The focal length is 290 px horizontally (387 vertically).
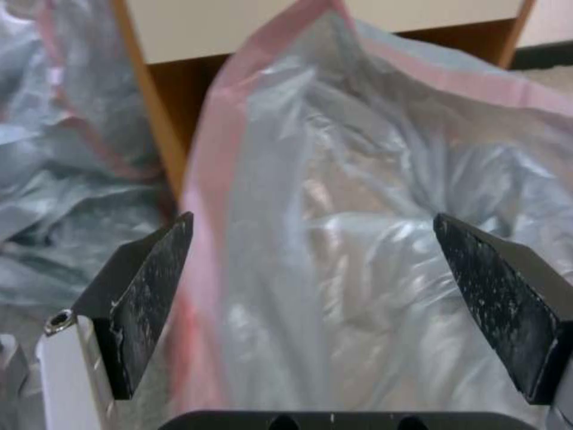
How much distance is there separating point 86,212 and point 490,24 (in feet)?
1.595

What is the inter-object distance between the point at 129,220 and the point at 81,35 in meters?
0.168

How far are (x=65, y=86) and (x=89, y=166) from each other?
7.6 centimetres

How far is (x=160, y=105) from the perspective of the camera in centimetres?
29.9

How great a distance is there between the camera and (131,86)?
381 millimetres

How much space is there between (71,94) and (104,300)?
0.984 ft

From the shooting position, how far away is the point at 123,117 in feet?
1.199

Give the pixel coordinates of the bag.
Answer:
(358, 196)

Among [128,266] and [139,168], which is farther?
[139,168]

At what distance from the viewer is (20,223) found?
1.101 feet

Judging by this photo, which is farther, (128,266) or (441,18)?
(441,18)

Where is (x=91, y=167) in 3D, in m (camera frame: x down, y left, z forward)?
(-0.044, 0.232, 0.346)

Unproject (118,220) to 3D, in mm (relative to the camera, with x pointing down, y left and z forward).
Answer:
(3, 214, 372)

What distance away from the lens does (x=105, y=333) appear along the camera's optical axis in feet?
0.241

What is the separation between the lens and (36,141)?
13.21 inches

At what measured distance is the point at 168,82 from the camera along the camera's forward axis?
13.01 inches

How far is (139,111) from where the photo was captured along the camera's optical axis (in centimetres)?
38.4

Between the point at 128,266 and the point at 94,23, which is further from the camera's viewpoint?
the point at 94,23
